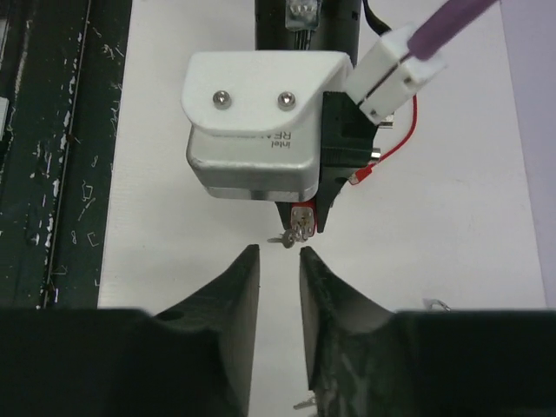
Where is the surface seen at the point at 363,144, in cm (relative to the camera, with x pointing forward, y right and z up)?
(10.0, 2.4, 2.0)

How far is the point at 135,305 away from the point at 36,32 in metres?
0.283

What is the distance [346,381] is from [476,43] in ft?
2.564

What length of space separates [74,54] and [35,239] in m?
0.188

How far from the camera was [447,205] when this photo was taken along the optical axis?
53.2cm

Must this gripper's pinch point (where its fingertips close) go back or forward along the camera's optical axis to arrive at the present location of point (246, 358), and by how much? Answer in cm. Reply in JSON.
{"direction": "back", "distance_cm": 3.7}

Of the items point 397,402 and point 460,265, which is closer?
point 397,402

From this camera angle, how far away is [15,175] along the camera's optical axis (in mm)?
301

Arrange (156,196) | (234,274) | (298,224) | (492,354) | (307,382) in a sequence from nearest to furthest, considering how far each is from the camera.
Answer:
(492,354) → (234,274) → (298,224) → (156,196) → (307,382)

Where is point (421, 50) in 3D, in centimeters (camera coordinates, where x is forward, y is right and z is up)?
(7.6, 3.2, 3.7)

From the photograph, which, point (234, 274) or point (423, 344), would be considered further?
point (234, 274)

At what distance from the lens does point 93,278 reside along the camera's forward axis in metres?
0.327

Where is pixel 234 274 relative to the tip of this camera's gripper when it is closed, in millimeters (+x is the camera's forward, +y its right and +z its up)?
(-41, -14, -1)

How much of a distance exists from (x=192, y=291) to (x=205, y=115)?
28.1 centimetres

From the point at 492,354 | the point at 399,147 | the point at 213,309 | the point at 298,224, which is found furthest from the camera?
the point at 399,147

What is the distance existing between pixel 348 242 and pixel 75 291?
31.0cm

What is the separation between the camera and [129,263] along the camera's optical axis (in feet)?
1.080

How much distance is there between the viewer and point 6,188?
297 mm

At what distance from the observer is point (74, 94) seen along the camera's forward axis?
335 millimetres

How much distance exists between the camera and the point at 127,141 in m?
0.349

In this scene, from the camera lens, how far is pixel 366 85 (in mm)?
89

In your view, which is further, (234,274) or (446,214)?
(446,214)

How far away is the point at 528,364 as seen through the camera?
0.102ft

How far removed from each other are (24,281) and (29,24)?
9.69 inches

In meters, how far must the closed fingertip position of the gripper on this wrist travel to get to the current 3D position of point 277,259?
0.248

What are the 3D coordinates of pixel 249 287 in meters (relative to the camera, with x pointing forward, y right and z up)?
(0.119, -0.011, -0.026)

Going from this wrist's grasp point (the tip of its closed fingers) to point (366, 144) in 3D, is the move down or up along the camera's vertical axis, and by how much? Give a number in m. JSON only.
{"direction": "up", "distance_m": 0.039}
